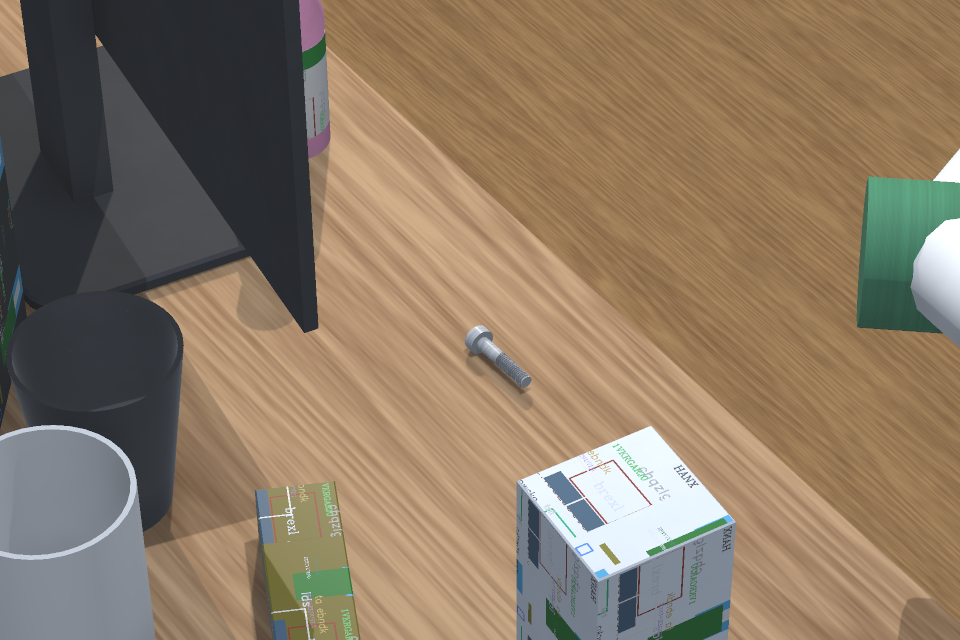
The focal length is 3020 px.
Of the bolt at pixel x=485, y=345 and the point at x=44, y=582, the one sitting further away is the bolt at pixel x=485, y=345.
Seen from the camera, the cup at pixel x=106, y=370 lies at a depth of 1.61 m.
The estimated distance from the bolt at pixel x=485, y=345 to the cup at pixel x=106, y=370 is 0.22 m.
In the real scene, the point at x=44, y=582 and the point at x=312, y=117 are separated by 0.45 m, point to point.
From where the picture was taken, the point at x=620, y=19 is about 3.34 m away.
